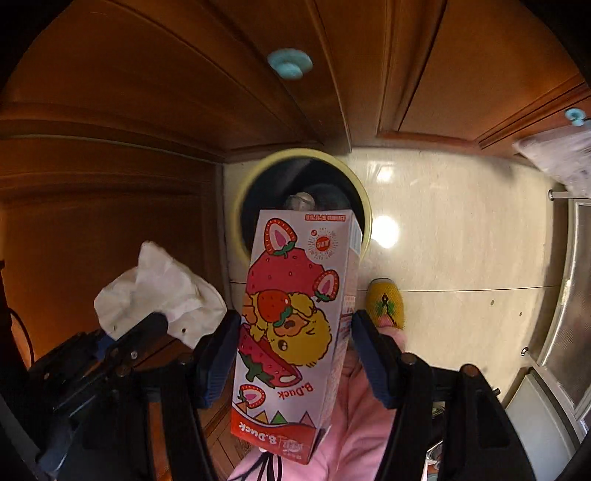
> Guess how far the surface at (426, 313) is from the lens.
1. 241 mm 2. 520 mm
2. 520 mm
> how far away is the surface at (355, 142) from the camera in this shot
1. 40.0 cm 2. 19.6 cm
1. 40.0 cm
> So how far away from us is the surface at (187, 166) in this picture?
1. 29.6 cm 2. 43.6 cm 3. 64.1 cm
2. 43.6 cm
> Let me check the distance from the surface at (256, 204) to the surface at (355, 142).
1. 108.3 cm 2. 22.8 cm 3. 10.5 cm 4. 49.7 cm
2. 22.8 cm
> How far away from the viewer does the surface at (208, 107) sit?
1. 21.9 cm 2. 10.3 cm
1. 21.9 cm
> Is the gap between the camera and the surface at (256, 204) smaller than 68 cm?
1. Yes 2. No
1. Yes
